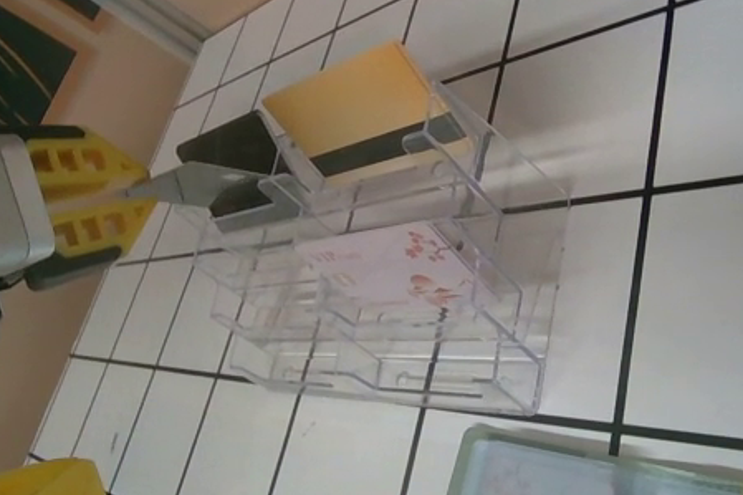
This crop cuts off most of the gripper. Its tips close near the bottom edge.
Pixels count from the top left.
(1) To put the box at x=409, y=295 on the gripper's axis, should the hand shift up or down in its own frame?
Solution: Down
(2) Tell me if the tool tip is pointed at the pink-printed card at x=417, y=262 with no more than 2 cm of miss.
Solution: No
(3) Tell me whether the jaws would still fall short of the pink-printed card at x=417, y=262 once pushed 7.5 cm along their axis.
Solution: Yes
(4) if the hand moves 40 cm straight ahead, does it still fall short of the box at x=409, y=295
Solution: No
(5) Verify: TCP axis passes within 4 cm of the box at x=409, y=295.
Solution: No
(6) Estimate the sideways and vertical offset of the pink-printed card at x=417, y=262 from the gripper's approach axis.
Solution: Right 0.1 cm and down 5.5 cm
